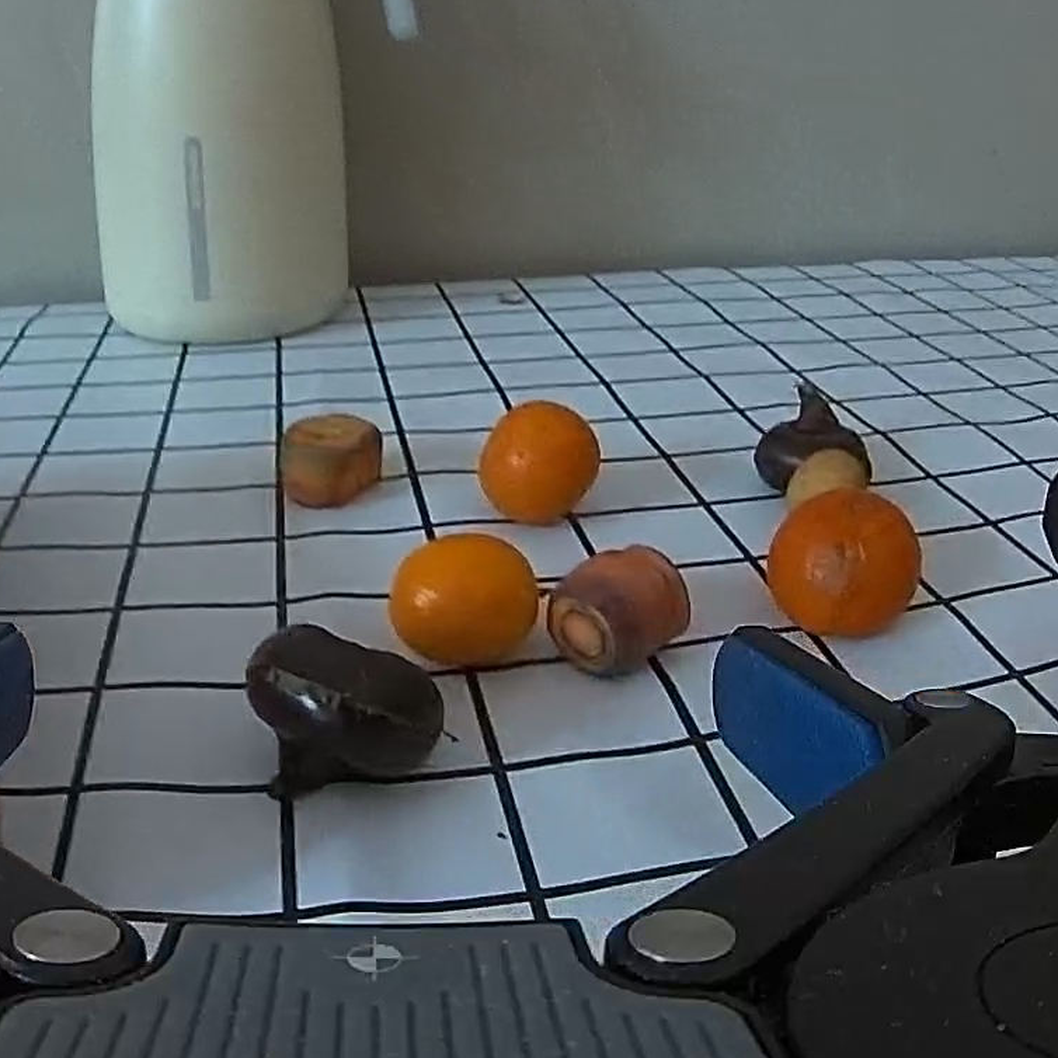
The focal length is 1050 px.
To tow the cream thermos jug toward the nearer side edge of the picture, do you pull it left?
Yes.

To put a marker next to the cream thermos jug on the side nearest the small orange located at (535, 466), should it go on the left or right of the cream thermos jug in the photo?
Right.

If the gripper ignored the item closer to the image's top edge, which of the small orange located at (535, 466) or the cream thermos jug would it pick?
The small orange.

